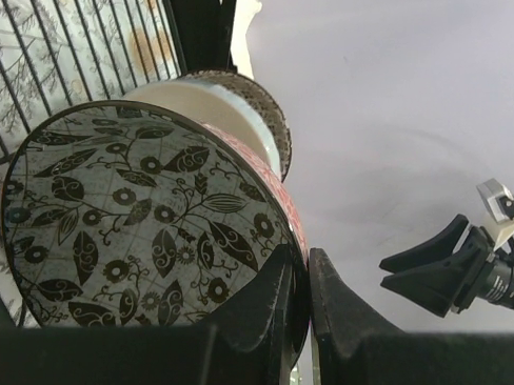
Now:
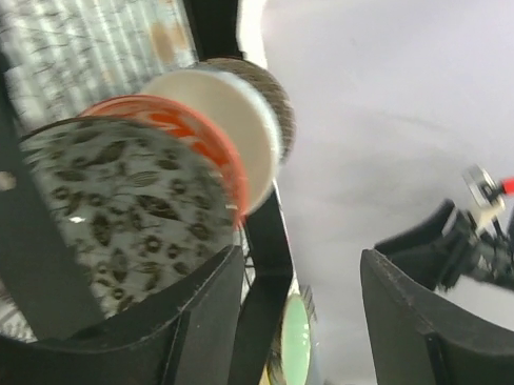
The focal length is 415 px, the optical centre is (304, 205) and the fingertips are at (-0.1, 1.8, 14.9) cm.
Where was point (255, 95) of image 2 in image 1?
[252, 113]
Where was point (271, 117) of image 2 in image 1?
[270, 139]
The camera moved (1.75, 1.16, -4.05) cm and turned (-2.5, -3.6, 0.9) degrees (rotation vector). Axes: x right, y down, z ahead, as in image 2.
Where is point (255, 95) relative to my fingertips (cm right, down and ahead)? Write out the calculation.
Match in image 1: (252, 113)
Lens distortion: small
Without the rotation = (252, 113) rotated by (2.5, 3.6, -0.9) degrees = (276, 95)
Shift in x = 276 - 255 = 21 px
Pixels from centre = 276 - 304 = -28 px
Depth = (focal length · move right - pixels from centre · move ahead) / shift = (415 · 1.75 - (-28) · (-4.05)) / 21 = (726.25 - 113.4) / 21 = 612.85 / 21 = 29.2 cm
Right of the camera = (x - centre x) · depth / focal length = (255 - 304) · 29.2 / 415 = -3.4 cm
Down from the camera = (y - centre y) · depth / focal length = (95 - 205) · 29.2 / 415 = -7.7 cm
Offset = (right, down, depth) - fingertips = (-3.4, -7.7, 29.2) - (-0.1, 1.8, 14.9) = (-3.3, -9.5, 14.3) cm
If I closed now, would that point be between the fingertips? no
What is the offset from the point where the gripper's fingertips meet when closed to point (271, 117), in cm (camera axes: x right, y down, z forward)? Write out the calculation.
Match in image 1: (270, 139)
Lens distortion: small
Without the rotation = (270, 139) rotated by (2.5, 3.6, -0.9) degrees = (295, 121)
Shift in x = 295 - 271 = 24 px
Pixels from centre = 295 - 304 = -9 px
Depth = (focal length · move right - pixels from centre · move ahead) / shift = (415 · 1.75 - (-9) · (-4.05)) / 24 = (726.25 - 36.45) / 24 = 689.8 / 24 = 28.7 cm
Right of the camera = (x - centre x) · depth / focal length = (271 - 304) · 28.7 / 415 = -2.3 cm
Down from the camera = (y - centre y) · depth / focal length = (117 - 205) · 28.7 / 415 = -6.1 cm
Offset = (right, down, depth) - fingertips = (-2.3, -6.1, 28.7) - (-0.1, 1.8, 14.9) = (-2.2, -7.9, 13.8) cm
If I closed now, would that point be between the fingertips? no
